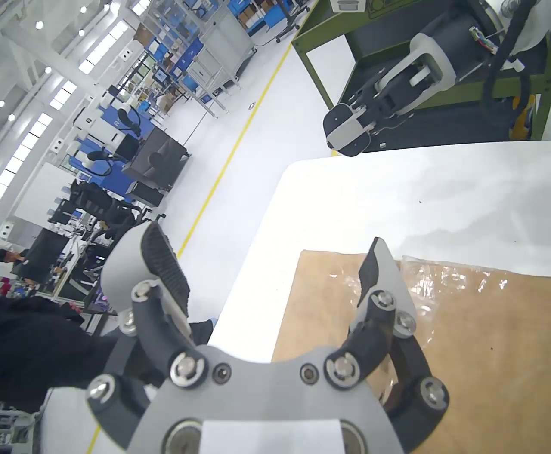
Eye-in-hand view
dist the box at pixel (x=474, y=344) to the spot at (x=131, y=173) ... 404 centimeters.
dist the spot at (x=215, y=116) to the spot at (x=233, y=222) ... 257 centimeters.
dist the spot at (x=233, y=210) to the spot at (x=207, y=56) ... 314 centimeters.
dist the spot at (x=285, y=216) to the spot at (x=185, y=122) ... 534 centimeters.
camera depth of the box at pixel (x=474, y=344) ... 15 centimeters.
